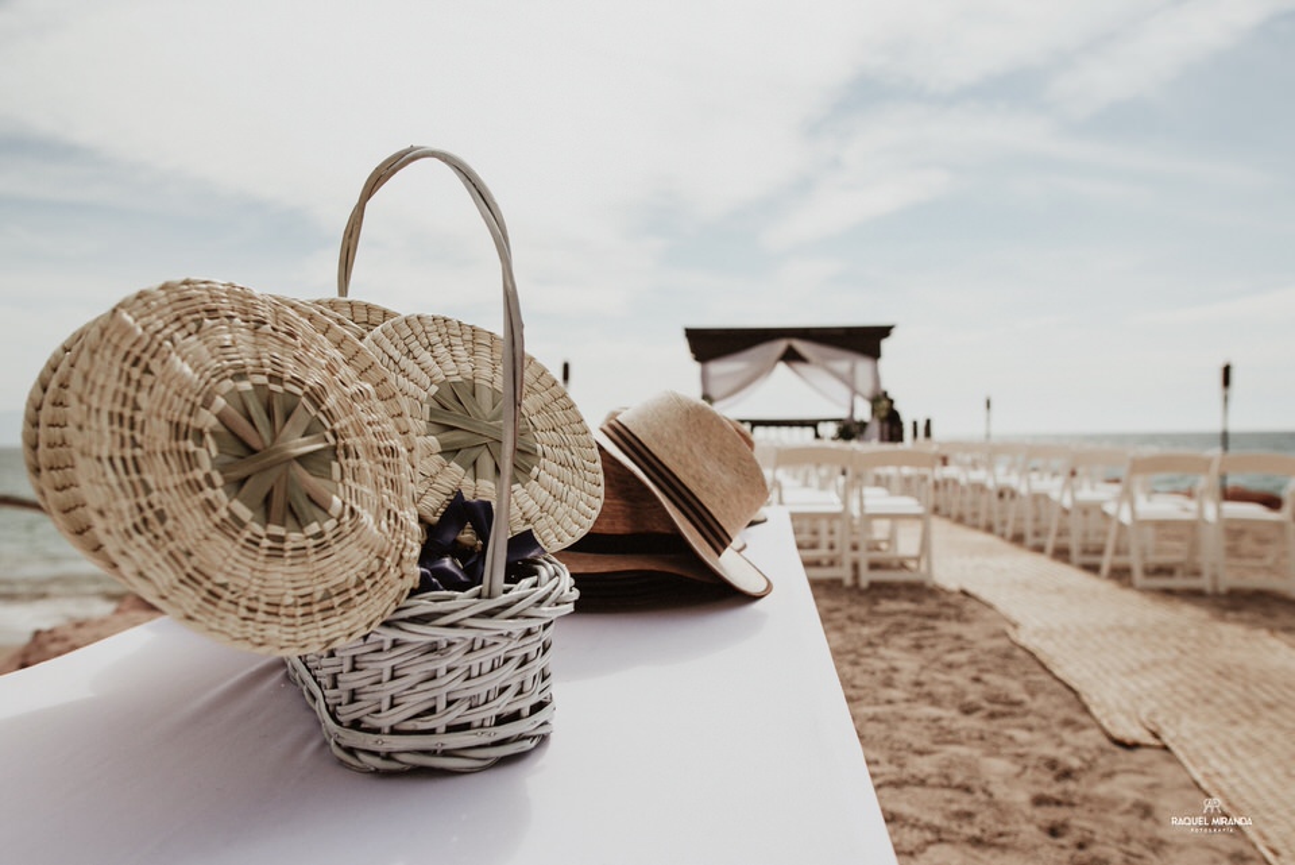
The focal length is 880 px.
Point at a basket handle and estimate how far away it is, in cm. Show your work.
Pixel: (511, 328)
Endpoints: (414, 146), (499, 591)
Size in pixels = sqrt((499 - 414)^2 + (591 - 146)^2) = 453 px
Actual size ≈ 29.4 cm
Depth = focal length * actual size / size in pixels = 880 * 29.4 / 453 = 57.1 cm
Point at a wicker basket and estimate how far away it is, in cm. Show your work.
Pixel: (449, 638)
Endpoints: (439, 768), (482, 185)
Size in pixels = sqrt((482 - 439)^2 + (768 - 185)^2) = 585 px
Actual size ≈ 36.2 cm
Depth = focal length * actual size / size in pixels = 880 * 36.2 / 585 = 54.5 cm
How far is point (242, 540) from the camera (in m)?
0.482
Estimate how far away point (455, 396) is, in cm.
75.6
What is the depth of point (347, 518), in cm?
51.9
